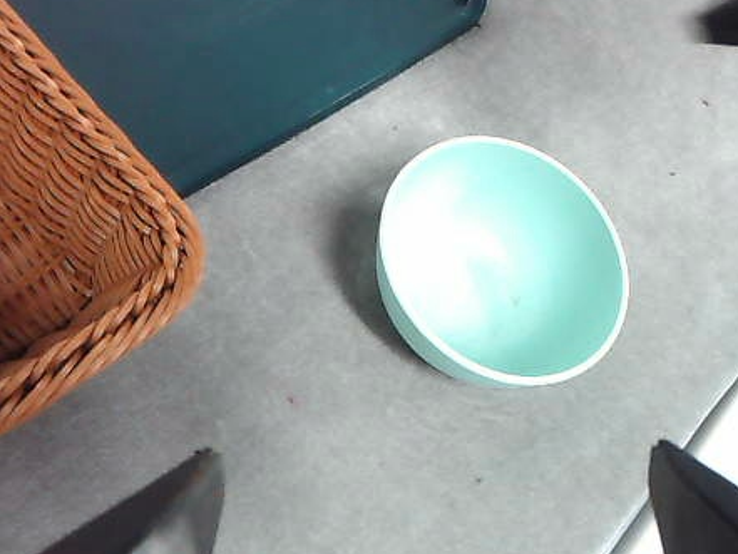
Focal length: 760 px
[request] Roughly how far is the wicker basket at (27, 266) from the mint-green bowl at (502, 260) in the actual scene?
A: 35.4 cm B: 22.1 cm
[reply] B
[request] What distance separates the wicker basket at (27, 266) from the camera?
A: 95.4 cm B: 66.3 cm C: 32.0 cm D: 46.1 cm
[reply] C
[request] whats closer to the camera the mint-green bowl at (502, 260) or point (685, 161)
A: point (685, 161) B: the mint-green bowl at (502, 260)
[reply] B
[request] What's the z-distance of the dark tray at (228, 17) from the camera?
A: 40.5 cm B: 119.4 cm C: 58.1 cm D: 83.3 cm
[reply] A
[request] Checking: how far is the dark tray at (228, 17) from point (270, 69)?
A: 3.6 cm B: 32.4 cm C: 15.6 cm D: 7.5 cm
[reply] A
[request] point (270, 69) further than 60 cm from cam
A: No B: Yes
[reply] A
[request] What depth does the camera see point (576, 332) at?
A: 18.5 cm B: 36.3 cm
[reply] B
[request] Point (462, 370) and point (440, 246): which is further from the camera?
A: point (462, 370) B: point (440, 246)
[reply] B
